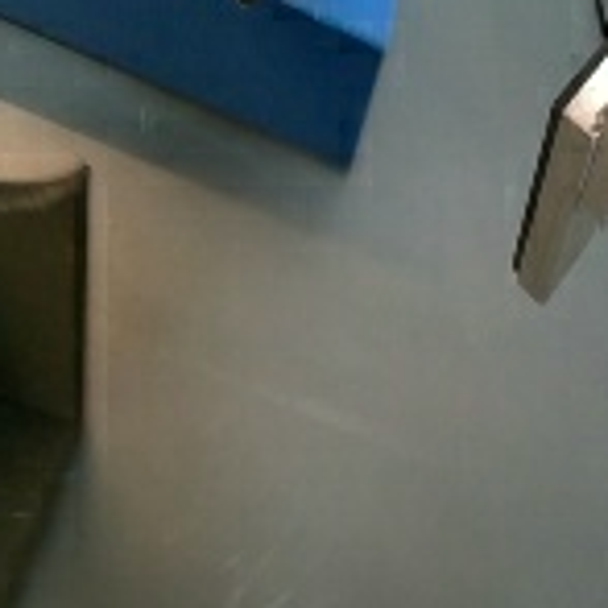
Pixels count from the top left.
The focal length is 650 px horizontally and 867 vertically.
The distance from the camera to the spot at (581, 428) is 238 mm.
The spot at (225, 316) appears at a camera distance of 223 mm.
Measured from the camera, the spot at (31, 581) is 172 mm away.
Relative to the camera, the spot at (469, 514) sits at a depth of 210 mm.
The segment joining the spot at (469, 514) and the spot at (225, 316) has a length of 94 mm.
